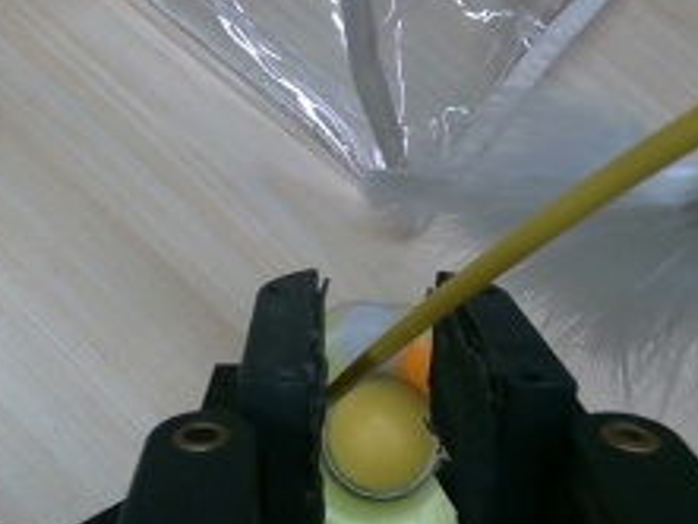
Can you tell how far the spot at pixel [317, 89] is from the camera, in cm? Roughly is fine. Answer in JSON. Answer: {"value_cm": 28}
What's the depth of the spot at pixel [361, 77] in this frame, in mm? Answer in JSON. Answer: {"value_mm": 286}
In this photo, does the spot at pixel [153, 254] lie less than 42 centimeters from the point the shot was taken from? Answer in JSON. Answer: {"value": true}
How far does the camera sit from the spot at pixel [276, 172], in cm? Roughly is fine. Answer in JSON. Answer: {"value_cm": 28}
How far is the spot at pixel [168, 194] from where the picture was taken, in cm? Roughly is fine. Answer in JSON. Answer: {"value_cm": 27}
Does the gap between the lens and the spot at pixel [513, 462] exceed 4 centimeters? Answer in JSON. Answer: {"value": true}
